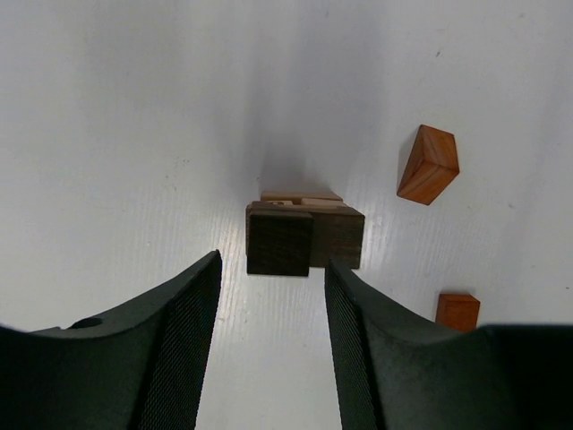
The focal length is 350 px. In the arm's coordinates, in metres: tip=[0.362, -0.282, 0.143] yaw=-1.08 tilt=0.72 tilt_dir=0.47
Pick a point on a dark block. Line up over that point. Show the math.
Dark block: pixel (279, 236)
Going straight down, the gripper lands at: (272, 249)
Error right in the image ≈ 0.004 m
Error up in the image ≈ 0.006 m
Image right, in the arm's axes = (cos(yaw), sin(yaw)) = (cos(-1.08), sin(-1.08)) = (0.471, -0.882)
Image up, in the arm's axes = (-sin(yaw), cos(yaw)) = (0.882, 0.471)
Move = error right × image right + error up × image up = 0.004 × (0.471, -0.882) + 0.006 × (0.882, 0.471) = (0.007, -0.001) m
Goal = tip + move = (0.362, -0.282) + (0.007, -0.001) = (0.369, -0.283) m
Length of the move = √(0.007² + (-0.001)²) = 0.007 m
Lined up before the move (within 0.02 m)? 0.007 < 0.02, so yes
